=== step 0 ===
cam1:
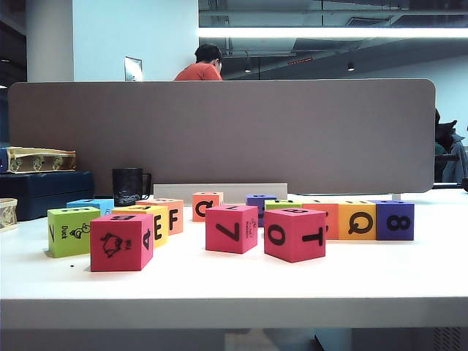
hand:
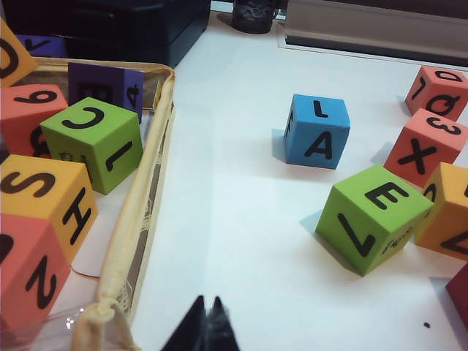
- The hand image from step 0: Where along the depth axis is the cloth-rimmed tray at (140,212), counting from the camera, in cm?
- 20.0 cm
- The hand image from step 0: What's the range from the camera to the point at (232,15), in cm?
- 60.6 cm
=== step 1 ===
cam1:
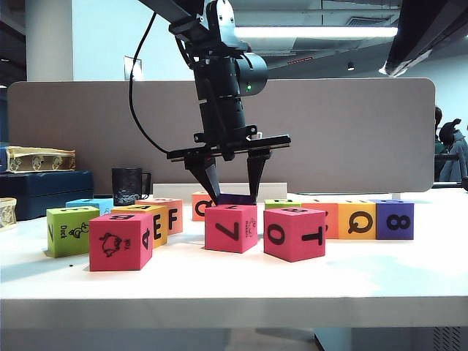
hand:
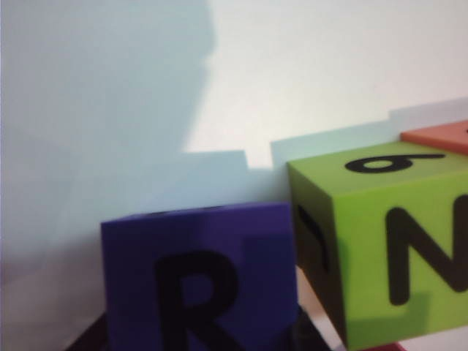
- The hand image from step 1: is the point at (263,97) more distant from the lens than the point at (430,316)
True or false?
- true
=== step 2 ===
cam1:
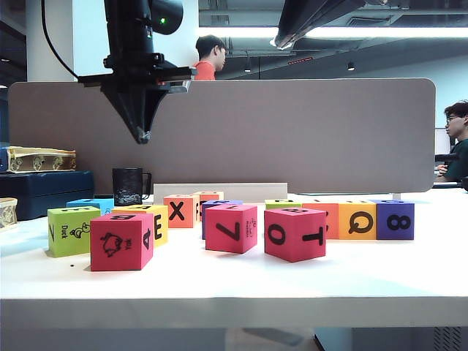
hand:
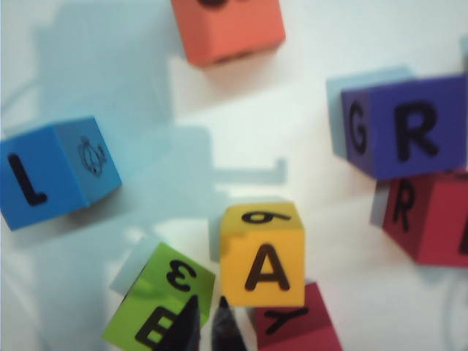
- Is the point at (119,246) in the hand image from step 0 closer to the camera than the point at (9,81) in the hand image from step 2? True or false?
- true
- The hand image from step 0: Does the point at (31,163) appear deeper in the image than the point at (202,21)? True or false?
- false
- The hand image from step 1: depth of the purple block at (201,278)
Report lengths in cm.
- 8.5 cm
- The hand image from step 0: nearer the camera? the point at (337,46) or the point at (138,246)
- the point at (138,246)
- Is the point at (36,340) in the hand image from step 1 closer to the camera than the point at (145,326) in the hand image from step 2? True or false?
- true
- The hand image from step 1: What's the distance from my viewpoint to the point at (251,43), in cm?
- 12.5 cm
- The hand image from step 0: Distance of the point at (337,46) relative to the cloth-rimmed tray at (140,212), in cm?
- 52.4 cm
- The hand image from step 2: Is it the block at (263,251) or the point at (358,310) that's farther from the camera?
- the point at (358,310)
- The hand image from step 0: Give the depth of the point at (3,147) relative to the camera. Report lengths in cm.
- 27.0 cm
